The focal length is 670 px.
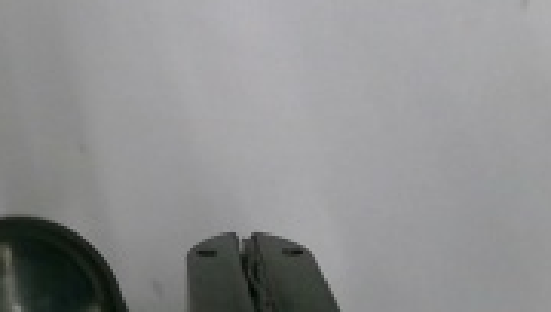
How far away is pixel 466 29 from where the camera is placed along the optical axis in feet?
0.783

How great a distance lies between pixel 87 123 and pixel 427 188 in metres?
0.113

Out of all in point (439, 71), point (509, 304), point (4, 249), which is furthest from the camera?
point (439, 71)

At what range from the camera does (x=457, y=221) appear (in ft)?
0.713

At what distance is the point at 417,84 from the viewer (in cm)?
23.1

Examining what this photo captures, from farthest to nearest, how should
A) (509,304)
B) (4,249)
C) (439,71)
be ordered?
(439,71) > (509,304) > (4,249)

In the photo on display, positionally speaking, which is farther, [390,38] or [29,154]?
[390,38]

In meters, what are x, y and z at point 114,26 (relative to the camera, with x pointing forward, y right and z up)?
(0.231, -0.056, 0.045)

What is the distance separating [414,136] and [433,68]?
0.080 feet

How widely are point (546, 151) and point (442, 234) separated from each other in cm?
4.4

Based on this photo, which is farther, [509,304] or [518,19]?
[518,19]

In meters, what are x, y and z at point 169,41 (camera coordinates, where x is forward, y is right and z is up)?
(0.231, -0.037, 0.039)

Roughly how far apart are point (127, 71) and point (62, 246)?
0.461 feet

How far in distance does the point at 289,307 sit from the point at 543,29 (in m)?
0.189

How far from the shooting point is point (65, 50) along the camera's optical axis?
0.227 metres

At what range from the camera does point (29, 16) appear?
23.0cm

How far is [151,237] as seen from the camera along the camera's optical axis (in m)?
0.209

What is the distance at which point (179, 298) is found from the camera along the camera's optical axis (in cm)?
20.4

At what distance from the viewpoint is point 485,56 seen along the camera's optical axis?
236mm

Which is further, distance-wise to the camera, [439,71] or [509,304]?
[439,71]

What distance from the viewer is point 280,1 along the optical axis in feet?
0.781

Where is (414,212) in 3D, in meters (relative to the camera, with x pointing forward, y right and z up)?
(0.217, 0.043, -0.018)
